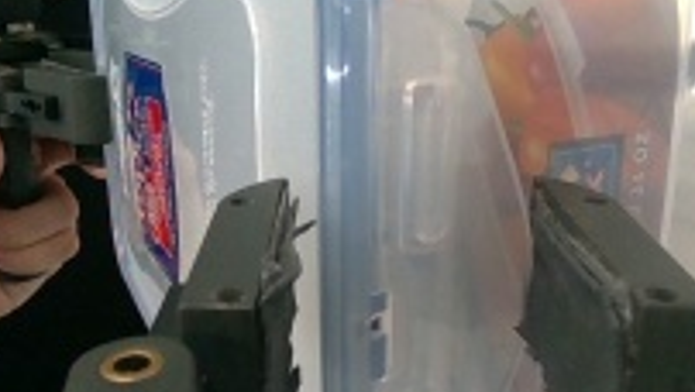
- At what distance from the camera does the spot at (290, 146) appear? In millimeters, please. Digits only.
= 116
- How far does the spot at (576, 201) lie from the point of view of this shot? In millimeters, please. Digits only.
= 96
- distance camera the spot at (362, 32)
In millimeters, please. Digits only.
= 88
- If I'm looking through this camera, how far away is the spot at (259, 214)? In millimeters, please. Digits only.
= 94
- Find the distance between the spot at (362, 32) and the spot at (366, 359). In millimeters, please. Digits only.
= 41
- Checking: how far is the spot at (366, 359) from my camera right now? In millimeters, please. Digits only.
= 96
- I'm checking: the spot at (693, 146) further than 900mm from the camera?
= No
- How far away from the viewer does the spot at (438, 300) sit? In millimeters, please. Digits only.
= 101
